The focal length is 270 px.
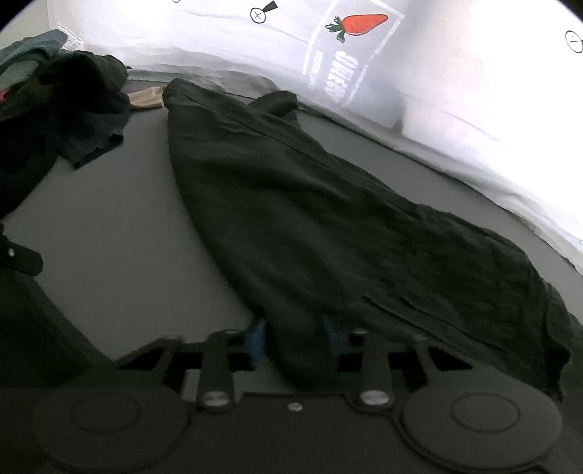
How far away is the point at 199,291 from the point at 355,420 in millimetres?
127

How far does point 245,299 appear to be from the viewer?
140 millimetres

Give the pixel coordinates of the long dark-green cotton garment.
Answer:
(328,226)

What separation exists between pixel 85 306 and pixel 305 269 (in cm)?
14.3

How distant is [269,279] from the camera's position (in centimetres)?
14.5

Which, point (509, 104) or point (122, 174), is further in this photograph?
point (509, 104)

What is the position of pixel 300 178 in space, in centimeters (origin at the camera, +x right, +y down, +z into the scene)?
(0.1, -4.8, 18.5)

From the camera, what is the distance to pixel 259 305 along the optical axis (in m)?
0.136

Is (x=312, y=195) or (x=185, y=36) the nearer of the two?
(x=312, y=195)

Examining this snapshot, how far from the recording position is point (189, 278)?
15.5 centimetres

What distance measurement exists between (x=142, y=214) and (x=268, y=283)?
0.116 metres

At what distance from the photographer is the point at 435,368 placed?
6.3 centimetres

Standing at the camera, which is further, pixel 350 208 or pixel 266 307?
pixel 350 208

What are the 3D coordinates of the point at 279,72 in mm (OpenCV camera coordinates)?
(-35, -315, 410)

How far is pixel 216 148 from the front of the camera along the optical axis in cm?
19.1

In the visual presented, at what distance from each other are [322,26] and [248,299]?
0.425 meters

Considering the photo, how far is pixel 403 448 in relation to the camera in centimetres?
3.7

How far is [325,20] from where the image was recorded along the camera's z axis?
310mm
